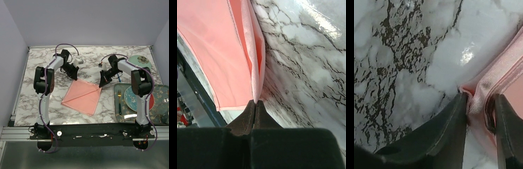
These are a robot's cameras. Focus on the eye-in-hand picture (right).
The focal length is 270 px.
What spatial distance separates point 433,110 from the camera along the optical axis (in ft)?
0.506

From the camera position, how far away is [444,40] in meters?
0.143

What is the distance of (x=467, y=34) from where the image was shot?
0.476 ft

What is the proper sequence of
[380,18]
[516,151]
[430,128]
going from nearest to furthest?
[516,151] < [430,128] < [380,18]

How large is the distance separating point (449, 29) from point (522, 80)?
0.055 m

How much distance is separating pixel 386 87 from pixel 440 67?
2.9 centimetres

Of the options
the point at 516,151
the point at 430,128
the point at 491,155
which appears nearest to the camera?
the point at 516,151

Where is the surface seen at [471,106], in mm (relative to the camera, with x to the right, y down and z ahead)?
(19, 12, 153)

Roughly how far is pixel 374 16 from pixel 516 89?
89 millimetres

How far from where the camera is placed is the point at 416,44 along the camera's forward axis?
0.141 metres

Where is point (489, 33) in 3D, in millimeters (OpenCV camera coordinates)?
(28, -28, 147)

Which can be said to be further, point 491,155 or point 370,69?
point 491,155

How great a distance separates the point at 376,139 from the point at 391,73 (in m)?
0.037

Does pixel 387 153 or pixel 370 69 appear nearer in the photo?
pixel 387 153

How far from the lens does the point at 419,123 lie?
0.155m

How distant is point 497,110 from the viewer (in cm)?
11.5

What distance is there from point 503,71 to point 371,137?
0.259 ft

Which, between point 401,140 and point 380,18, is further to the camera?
point 380,18

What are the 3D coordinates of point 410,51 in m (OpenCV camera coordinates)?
(-0.014, -0.017, 0.141)

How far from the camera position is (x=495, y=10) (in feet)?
0.472

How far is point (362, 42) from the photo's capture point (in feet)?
0.445

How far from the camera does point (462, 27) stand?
0.143 meters

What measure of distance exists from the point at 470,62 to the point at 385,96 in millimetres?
48
